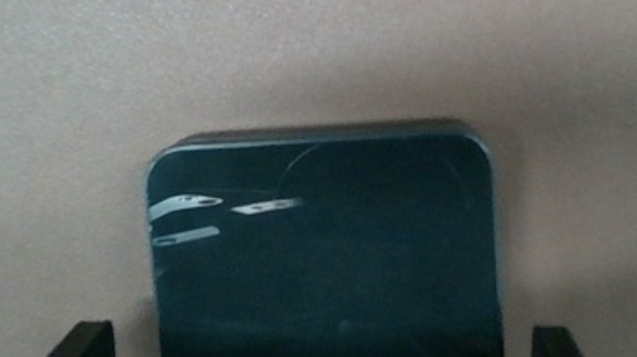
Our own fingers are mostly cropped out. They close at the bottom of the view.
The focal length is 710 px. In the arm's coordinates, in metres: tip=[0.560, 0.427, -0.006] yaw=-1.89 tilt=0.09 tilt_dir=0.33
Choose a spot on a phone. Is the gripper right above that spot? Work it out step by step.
Phone: pixel (326, 312)
Where the gripper would land: (329, 343)
Error right in the image: about 0.001 m
Error up in the image: about 0.012 m
Image right, in the arm's axes = (cos(yaw), sin(yaw)) = (cos(-1.89), sin(-1.89)) = (-0.314, -0.949)
Image up, in the arm's axes = (-sin(yaw), cos(yaw)) = (0.949, -0.314)
Move = error right * image right + error up * image up = 0.001 * (-0.314, -0.949) + 0.012 * (0.949, -0.314) = (0.011, -0.005) m
New position = tip + move = (0.560, 0.427) + (0.011, -0.005) = (0.571, 0.422) m
Distance to move = sqrt(0.011^2 + (-0.005)^2) = 0.012 m
Lined up (within 0.02 m)? 0.012 < 0.02, so yes
